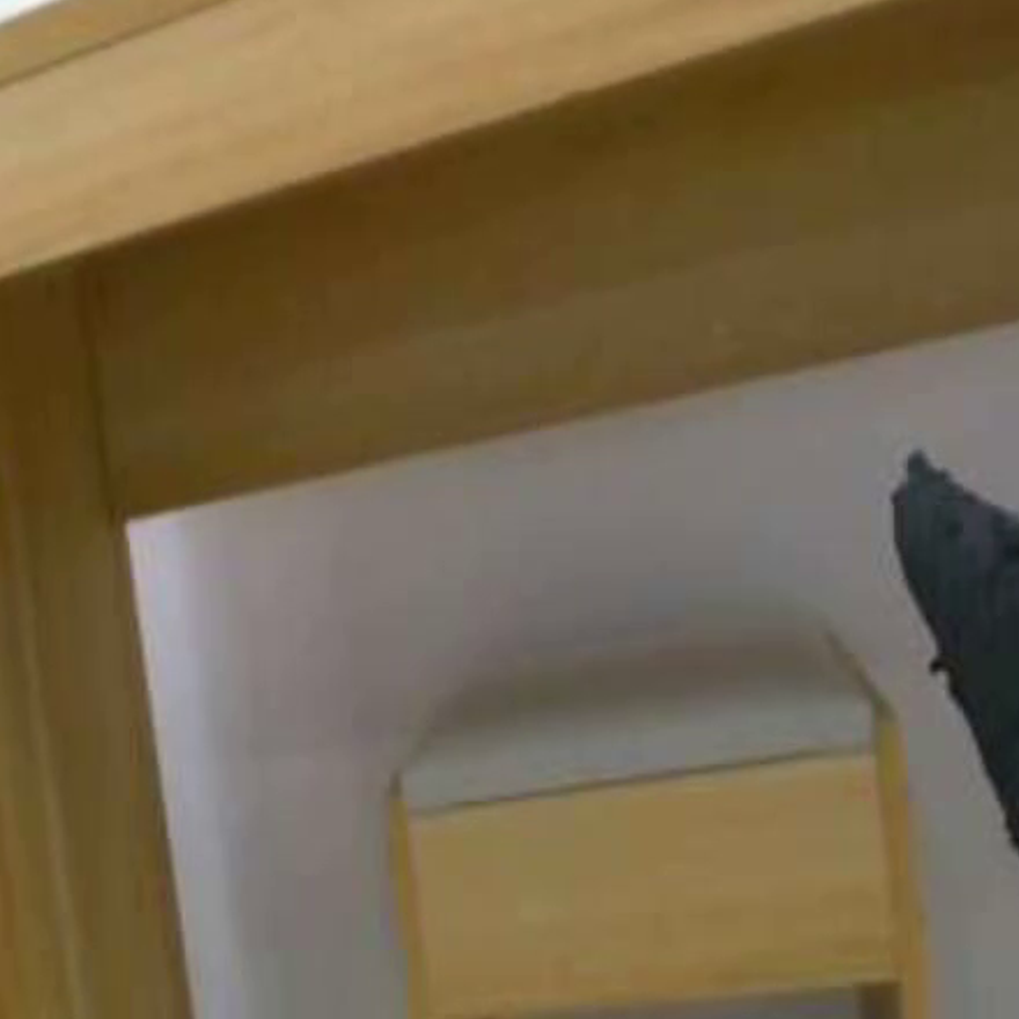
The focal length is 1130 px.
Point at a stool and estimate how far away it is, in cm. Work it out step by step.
Position in the image: (654, 823)
Edge pixels: (406, 979), (924, 925)
Size in pixels = √((924 - 406)² + (979 - 925)²) = 521 px
Physical size ≈ 33.2 cm
Depth = focal length · physical size / size in pixels = 1130 · 33.2 / 521 = 72.0 cm
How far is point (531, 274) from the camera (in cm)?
91.3
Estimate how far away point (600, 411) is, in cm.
90.3
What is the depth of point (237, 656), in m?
1.107
